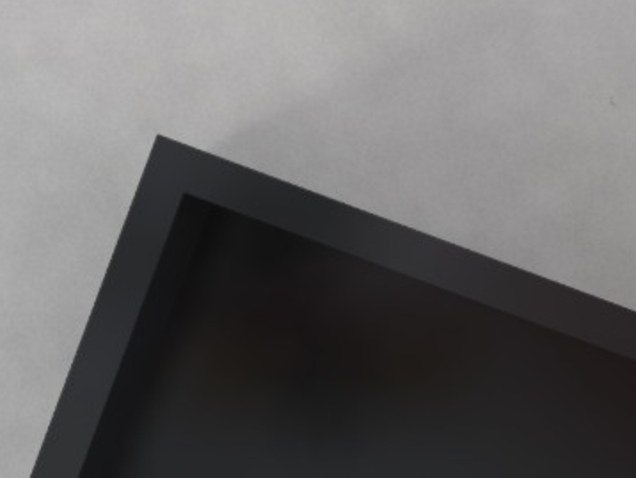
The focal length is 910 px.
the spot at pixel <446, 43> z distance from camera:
18.7 centimeters
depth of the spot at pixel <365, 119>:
18.7 centimeters
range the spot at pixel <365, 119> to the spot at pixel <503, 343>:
5.3 centimeters
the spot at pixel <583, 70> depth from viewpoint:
18.8 centimeters
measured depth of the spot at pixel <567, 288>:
13.4 centimeters
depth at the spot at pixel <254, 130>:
18.7 centimeters
